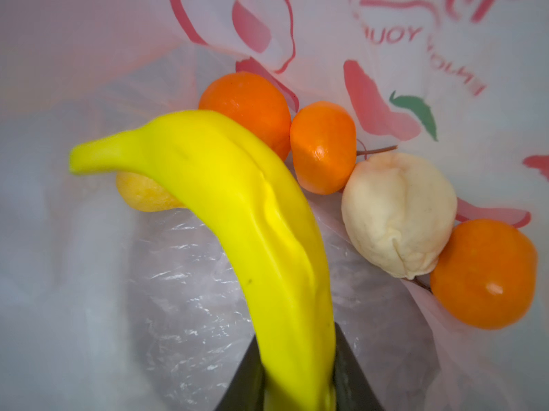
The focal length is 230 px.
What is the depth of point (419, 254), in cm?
13.4
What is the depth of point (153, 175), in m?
0.080
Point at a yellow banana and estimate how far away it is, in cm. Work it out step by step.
Pixel: (213, 164)
Endpoints: (143, 126), (333, 359)
Span in the image = √((333 − 143)² + (359 − 126)²) = 301 px
True span ≈ 9.6 cm
Distance = focal length × true span / span in the image = 230 × 9.6 / 301 = 7.3 cm
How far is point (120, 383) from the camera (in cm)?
15.8
